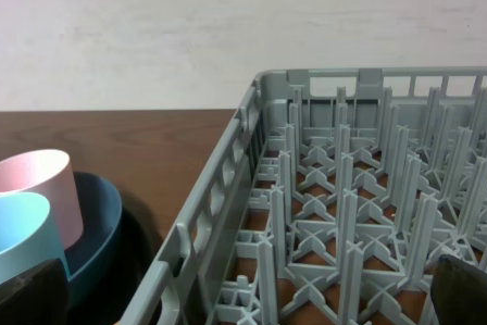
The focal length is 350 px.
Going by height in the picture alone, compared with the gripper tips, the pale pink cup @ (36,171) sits higher.
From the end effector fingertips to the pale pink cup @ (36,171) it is 12 in.
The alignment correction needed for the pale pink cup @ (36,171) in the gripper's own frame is 8 in to the left and 3 in down.
